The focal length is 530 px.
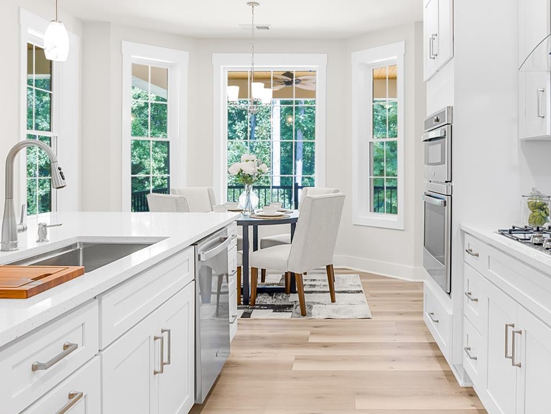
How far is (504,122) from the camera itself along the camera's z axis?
2712mm

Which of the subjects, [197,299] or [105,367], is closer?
[105,367]

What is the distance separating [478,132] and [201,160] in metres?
4.13

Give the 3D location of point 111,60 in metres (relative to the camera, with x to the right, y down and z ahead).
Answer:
(-1.70, -1.56, 5.75)

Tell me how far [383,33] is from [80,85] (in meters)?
3.27

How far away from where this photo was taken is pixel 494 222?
2.77 metres

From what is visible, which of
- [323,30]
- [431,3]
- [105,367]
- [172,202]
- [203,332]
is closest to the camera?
[105,367]

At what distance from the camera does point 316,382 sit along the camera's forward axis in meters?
2.97

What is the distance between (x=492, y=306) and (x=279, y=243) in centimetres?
340

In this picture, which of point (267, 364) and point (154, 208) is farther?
point (154, 208)

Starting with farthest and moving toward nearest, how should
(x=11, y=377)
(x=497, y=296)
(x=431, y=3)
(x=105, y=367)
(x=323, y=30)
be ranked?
(x=323, y=30) → (x=431, y=3) → (x=497, y=296) → (x=105, y=367) → (x=11, y=377)

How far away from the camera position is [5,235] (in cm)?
197

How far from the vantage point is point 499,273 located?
7.12 feet

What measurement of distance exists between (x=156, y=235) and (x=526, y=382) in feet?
5.19

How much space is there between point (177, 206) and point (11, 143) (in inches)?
57.3

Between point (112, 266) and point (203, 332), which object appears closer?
point (112, 266)

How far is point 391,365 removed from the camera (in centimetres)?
316

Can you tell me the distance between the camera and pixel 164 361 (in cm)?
207

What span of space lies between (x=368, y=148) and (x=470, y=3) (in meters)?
3.32

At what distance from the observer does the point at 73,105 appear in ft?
18.5

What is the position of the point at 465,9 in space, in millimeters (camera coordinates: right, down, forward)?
(1024, -1065, 2673)

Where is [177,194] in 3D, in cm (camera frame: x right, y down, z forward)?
(-94, -14, 542)

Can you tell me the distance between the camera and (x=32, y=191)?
5.25 m
